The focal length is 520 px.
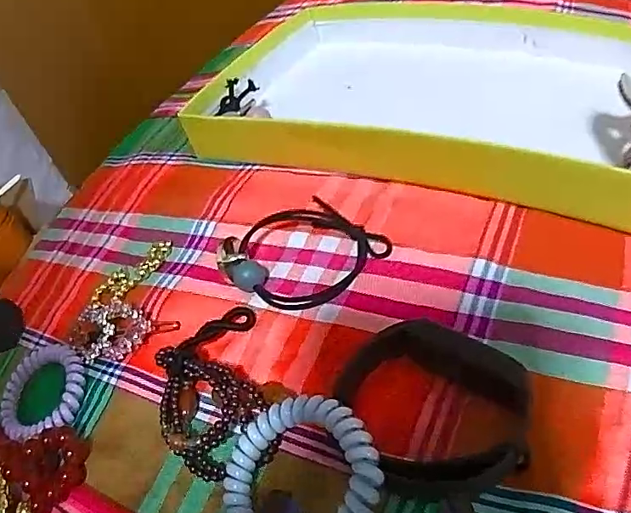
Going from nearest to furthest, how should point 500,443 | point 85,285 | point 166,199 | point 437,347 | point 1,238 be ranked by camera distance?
point 500,443
point 437,347
point 85,285
point 166,199
point 1,238

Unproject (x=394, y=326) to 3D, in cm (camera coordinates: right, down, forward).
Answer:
(2.7, 2.4, 17.5)

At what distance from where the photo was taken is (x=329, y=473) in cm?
15.5

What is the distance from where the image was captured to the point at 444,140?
20.5cm

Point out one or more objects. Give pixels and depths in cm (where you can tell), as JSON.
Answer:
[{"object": "black band", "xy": [435, 414]}, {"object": "blue coil tie", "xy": [303, 476]}, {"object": "yellow box", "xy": [452, 159], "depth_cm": 21.1}]

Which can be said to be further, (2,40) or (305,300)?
(2,40)

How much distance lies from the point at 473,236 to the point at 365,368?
7.4cm

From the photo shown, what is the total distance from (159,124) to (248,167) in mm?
117

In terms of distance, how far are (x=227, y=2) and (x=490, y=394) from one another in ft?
2.687

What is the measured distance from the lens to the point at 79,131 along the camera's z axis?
108.0 cm

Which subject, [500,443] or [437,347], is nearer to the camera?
[500,443]

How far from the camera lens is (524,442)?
0.441 ft

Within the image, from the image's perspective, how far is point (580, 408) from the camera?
0.145 meters

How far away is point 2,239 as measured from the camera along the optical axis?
0.808 metres

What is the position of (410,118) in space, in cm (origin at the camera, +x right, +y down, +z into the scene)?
(4.9, -7.6, 27.4)

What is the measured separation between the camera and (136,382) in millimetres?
205

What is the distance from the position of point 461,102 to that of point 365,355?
16.9cm

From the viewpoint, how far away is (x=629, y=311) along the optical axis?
163 millimetres
